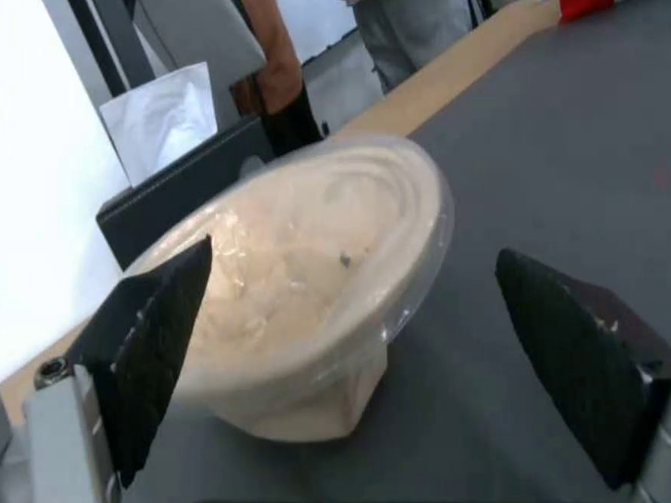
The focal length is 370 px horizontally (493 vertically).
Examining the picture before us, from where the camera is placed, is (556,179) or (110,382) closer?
(110,382)

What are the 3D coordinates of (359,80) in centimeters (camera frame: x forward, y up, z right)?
(297.0, 102.4, 18.5)

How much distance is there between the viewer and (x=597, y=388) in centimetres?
8.6

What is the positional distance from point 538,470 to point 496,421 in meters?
0.022

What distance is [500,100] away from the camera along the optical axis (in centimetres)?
44.4

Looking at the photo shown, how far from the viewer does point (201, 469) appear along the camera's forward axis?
0.667 ft

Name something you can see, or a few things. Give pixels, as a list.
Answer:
- bowl [317, 274]

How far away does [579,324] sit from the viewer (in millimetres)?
91

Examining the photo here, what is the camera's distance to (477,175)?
12.83 inches

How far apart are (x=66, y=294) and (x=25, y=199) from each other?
105 mm

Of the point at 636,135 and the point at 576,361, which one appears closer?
the point at 576,361

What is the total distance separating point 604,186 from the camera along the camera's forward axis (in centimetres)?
24.2

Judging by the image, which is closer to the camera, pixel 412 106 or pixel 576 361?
pixel 576 361

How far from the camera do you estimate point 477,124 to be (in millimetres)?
412

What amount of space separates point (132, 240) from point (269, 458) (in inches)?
11.56

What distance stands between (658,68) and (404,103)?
1.164 ft

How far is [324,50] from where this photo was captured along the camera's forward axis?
2770mm

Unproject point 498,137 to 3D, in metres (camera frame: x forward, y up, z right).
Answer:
(0.365, 0.083, 0.158)
